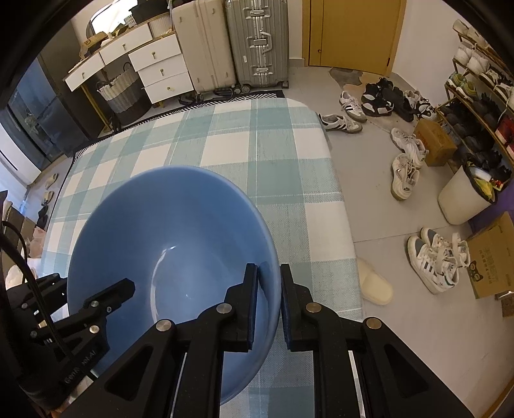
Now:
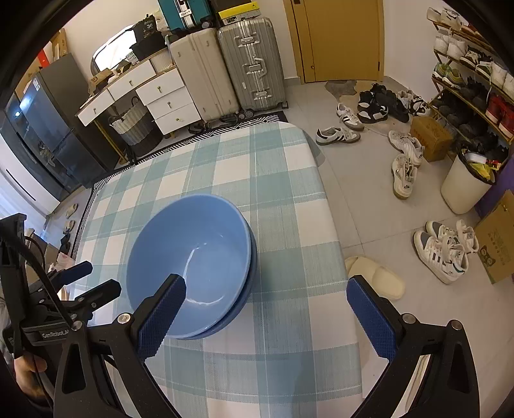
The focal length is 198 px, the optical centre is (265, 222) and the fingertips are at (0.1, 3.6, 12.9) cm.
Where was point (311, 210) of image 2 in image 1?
[324, 214]
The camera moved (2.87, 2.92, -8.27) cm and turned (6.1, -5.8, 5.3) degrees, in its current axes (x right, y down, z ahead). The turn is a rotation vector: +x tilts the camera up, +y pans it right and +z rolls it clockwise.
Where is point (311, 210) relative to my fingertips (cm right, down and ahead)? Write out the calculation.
Same point in image 1: (324, 214)
Lens distortion: small
Corrected for the turn = (324, 214) rotated by (-6.1, 5.8, -5.3) degrees = (347, 229)
Parallax in x = 347 - 311 = 36 px
Pixels from centre = 347 - 265 = 82 px
Depth = (focal length * move right - pixels from centre * move ahead) / parallax = (198 * 2.87 - 82 * (-8.27)) / 36 = (568.26 - (-678.14)) / 36 = 1246.4 / 36 = 34.6 cm
Right of the camera = (x - centre x) * depth / focal length = (311 - 265) * 34.6 / 198 = 8.0 cm
Down from the camera = (y - centre y) * depth / focal length = (210 - 222) * 34.6 / 198 = -2.1 cm
From the fingertips = (right, down, depth) - fingertips = (8.0, -2.1, 34.6) - (0.1, 3.6, 12.9) = (7.9, -5.7, 21.7) cm
Between the fingers? no
